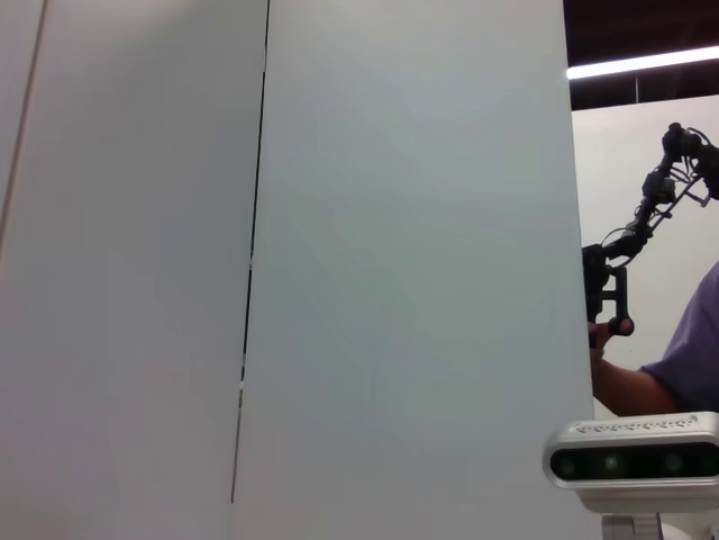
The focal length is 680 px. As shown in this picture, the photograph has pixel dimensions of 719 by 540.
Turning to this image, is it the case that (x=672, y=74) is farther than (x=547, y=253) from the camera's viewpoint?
Yes

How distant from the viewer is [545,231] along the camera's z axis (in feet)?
2.609

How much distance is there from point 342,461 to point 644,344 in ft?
8.874

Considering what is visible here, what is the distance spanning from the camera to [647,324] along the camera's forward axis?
10.371 ft

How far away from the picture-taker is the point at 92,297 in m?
0.539

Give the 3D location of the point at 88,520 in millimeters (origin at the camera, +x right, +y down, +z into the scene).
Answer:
(-200, 188, 525)

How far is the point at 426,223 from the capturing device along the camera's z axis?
2.707 feet

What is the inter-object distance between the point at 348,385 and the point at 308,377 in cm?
4.9

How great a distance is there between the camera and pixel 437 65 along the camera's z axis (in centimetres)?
87.8

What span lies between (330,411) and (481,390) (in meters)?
0.171

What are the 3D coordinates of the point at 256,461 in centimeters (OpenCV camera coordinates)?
(-10.8, 21.5, 78.2)

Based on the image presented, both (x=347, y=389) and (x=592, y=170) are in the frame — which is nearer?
(x=347, y=389)

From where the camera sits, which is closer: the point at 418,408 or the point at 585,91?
the point at 418,408

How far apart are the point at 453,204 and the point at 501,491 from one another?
33.0 centimetres

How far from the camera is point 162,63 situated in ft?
2.169

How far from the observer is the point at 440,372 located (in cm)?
77.2

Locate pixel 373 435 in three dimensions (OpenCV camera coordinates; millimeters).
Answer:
(25, 183, 767)

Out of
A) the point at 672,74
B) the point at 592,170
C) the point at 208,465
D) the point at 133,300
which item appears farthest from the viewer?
the point at 672,74

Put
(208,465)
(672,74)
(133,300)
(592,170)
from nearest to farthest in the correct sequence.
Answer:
(133,300) → (208,465) → (592,170) → (672,74)

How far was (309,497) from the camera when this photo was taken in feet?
2.496

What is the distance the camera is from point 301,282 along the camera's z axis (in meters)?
0.835

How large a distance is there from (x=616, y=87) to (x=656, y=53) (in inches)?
11.43

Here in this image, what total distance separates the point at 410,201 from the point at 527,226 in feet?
0.465
